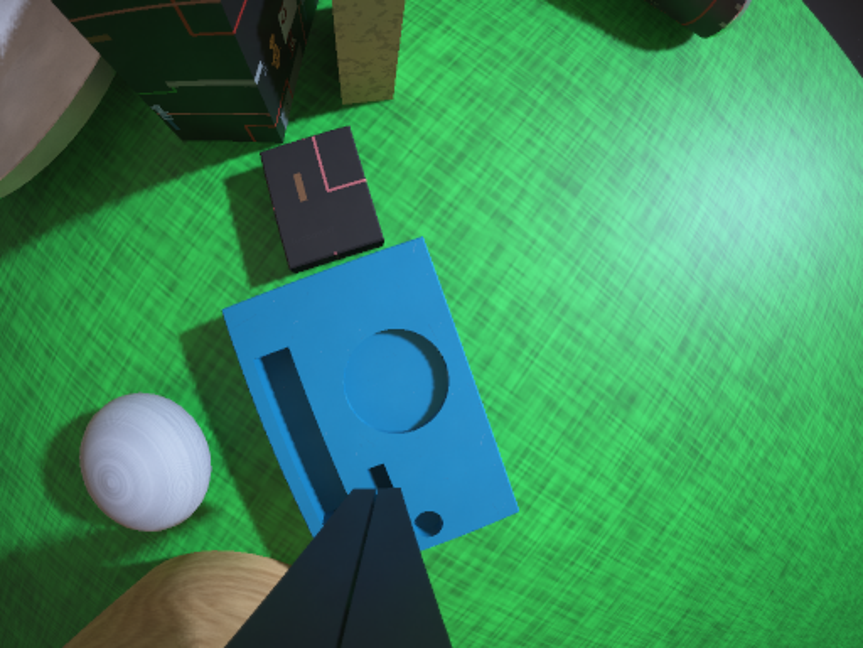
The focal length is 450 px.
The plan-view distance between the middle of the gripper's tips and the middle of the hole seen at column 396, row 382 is 32 mm.
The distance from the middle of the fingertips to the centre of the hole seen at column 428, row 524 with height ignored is 35 mm.
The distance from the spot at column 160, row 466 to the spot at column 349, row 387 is 79 mm.
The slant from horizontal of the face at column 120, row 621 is 86 deg.
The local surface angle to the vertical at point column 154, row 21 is 0 deg.
